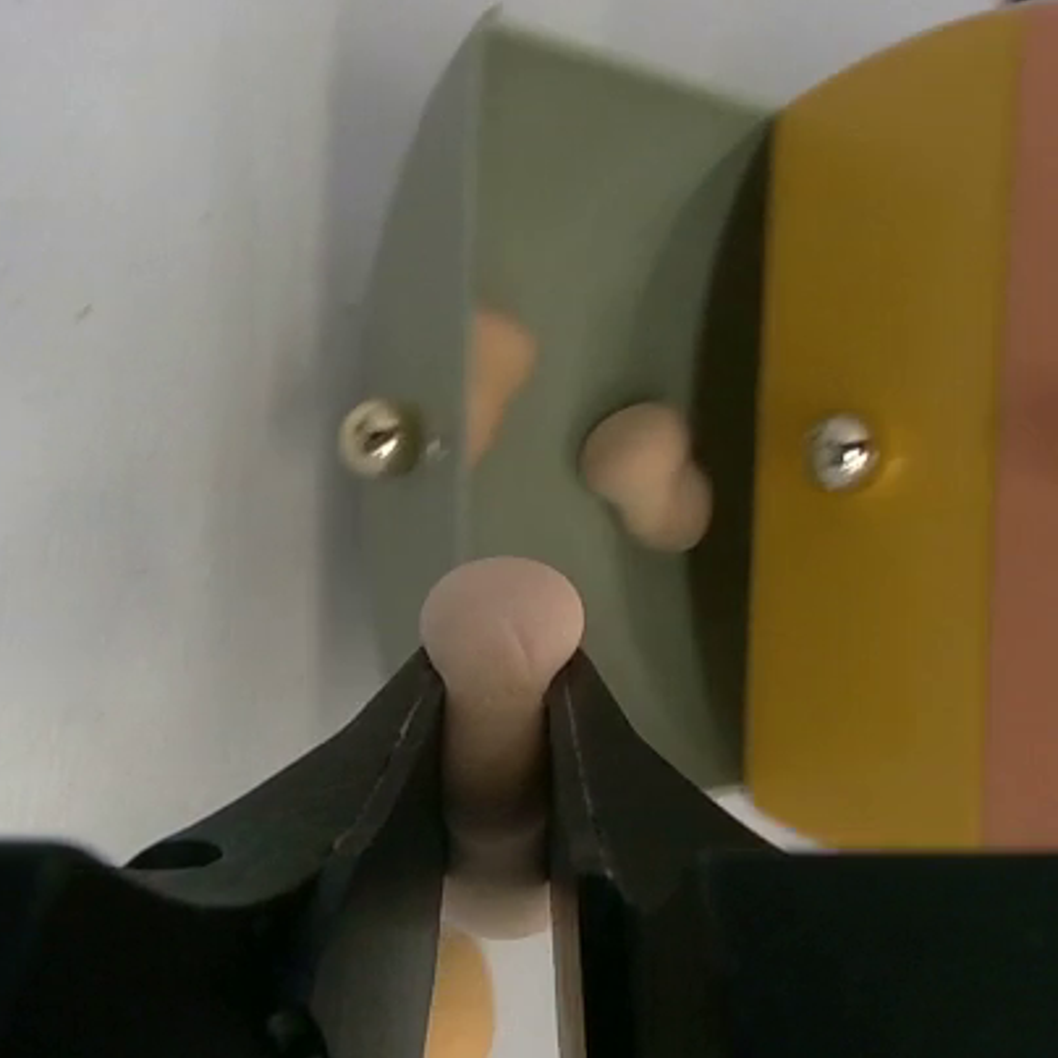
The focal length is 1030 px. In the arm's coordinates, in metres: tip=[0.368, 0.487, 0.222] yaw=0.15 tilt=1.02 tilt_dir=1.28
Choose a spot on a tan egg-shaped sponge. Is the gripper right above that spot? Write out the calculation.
Tan egg-shaped sponge: pixel (501, 614)
Going straight down, the gripper lands at: (159, 595)
Gap right in the image ~ -0.011 m (measured parallel to the ground, though from here the point appears right of the landing spot)
Gap up in the image ~ 0.009 m
Image right, in the arm's axes = (cos(yaw), sin(yaw)) = (cos(0.15), sin(0.15)) = (0.989, 0.149)
Image up, in the arm's axes = (-sin(yaw), cos(yaw)) = (-0.149, 0.989)
Move = gap right * image right + gap up * image up = -0.011 * (0.989, 0.149) + 0.009 * (-0.149, 0.989) = (-0.012, 0.007) m
Target = tip + move = (0.368, 0.487) + (-0.012, 0.007) = (0.356, 0.494) m
Length of the move = sqrt((-0.012)**2 + 0.007**2) = 0.014 m
Lined up (within 0.02 m)? 0.014 < 0.02, so yes
